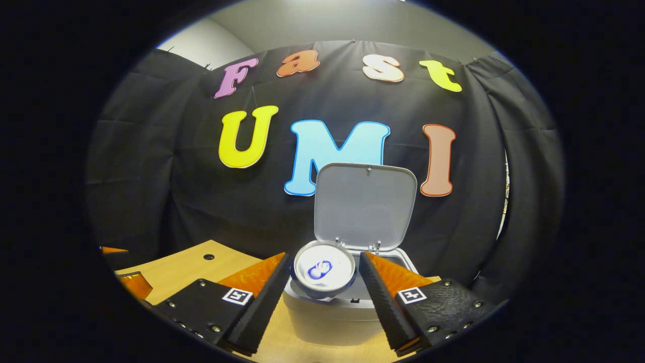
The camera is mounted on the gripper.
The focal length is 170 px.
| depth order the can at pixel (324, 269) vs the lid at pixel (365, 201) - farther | The lid. |
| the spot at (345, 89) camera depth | 0.510m. |
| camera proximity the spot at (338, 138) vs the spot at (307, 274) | The spot at (307, 274). |
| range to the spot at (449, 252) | 0.460m. |
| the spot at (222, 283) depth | 0.074m. |
